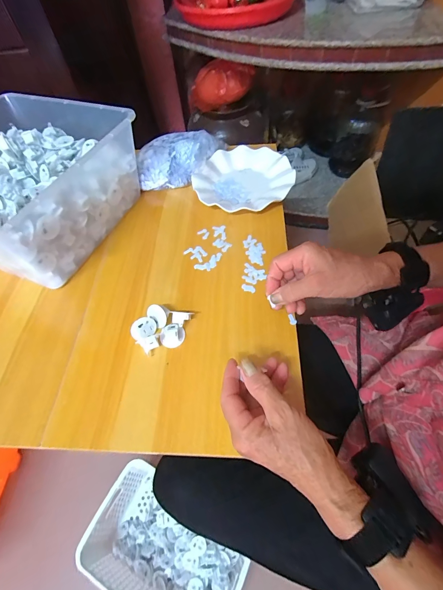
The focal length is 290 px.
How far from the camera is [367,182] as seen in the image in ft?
1.960

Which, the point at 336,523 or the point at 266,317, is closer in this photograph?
the point at 336,523

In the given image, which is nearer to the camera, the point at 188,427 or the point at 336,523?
the point at 336,523

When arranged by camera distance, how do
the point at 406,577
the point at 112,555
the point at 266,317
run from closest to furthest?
the point at 406,577
the point at 266,317
the point at 112,555

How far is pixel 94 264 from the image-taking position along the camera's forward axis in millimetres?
476

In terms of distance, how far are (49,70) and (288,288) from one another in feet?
3.571

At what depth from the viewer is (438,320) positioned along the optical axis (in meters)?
0.387

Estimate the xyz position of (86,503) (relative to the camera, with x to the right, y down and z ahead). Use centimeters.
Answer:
(-38.0, 58.7, 82.7)

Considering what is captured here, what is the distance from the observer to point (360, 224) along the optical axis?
0.579 metres

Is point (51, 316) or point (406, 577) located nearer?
point (406, 577)

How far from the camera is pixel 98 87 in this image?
3.478ft

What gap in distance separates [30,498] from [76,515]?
0.435 feet

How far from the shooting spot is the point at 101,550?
0.638 meters

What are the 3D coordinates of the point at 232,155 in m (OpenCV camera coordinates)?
(0.022, -0.281, 0.592)

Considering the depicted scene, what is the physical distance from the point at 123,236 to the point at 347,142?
41.72 inches

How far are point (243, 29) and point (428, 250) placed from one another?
816 millimetres

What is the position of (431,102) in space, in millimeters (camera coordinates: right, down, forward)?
(575, -528, 805)

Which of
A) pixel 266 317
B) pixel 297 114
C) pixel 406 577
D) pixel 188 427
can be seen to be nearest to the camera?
pixel 406 577

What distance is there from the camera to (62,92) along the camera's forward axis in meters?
1.014

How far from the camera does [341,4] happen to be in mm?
829

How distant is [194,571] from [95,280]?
2.027ft

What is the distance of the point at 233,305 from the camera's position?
0.415 m

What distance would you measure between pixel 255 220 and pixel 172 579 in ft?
2.420
